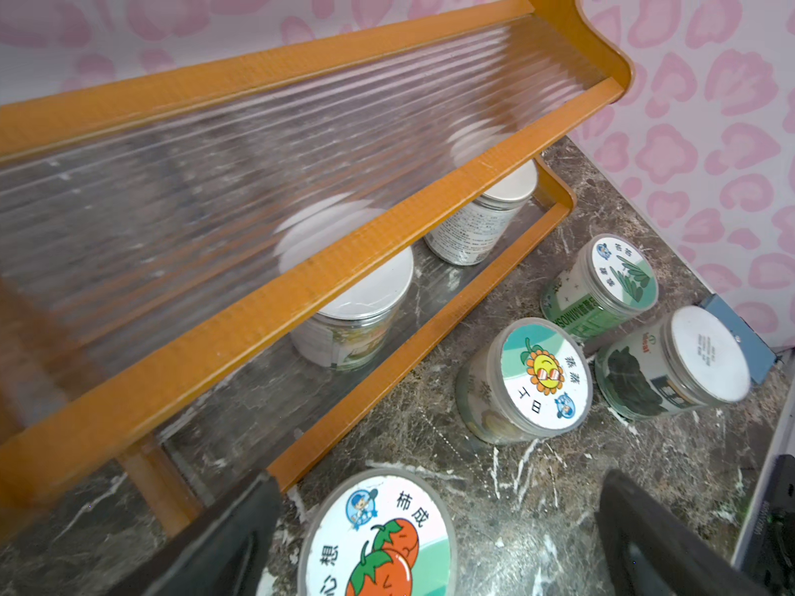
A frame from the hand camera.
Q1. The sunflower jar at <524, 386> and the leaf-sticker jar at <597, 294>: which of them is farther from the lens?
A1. The leaf-sticker jar.

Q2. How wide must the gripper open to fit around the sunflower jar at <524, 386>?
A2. 11.2 centimetres.

